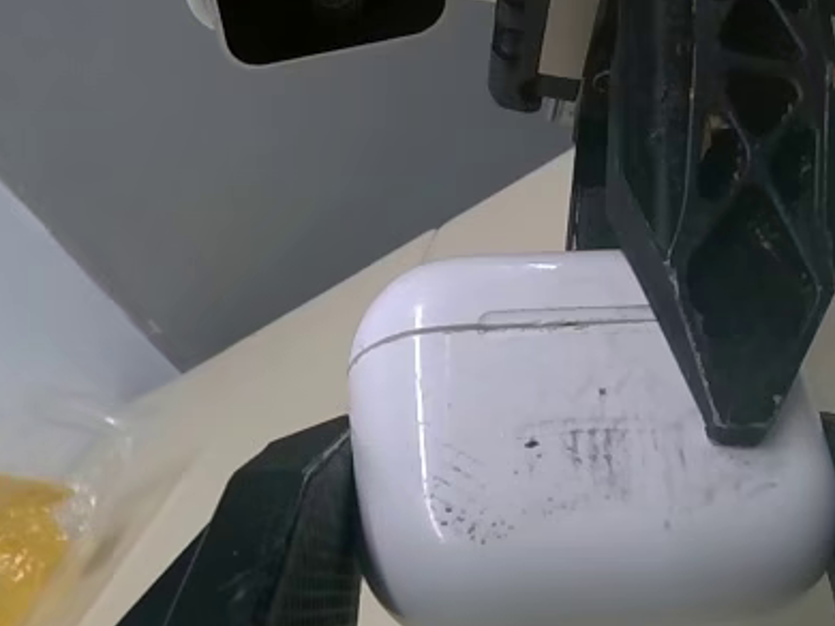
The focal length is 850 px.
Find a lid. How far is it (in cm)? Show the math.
Pixel: (482, 294)
Edges: (365, 315), (634, 278)
Span in the image = sqrt((634 - 365)^2 + (315 - 278)^2) = 272 px
Physical span ≈ 3.1 cm
Distance = focal length * physical span / span in the image = 850 * 3.1 / 272 = 9.7 cm
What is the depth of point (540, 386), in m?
0.087
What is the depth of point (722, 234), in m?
0.087
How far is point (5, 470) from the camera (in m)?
0.530
